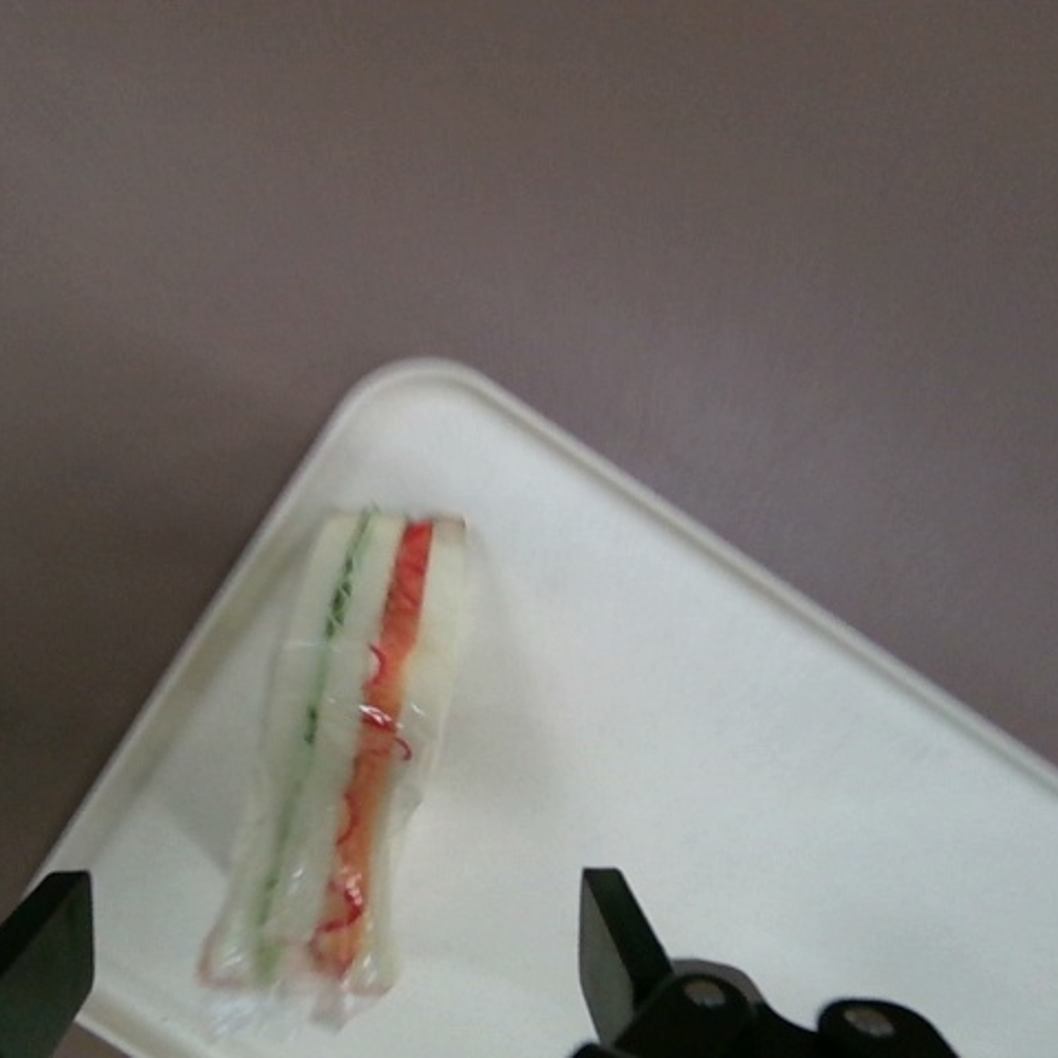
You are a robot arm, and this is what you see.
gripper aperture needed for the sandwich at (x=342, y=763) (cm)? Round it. 5
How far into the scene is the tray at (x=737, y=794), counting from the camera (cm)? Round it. 29
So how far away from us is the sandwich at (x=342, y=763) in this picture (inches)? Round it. 9
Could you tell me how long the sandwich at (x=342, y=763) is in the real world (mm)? 148
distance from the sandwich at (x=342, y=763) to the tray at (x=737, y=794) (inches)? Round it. 6
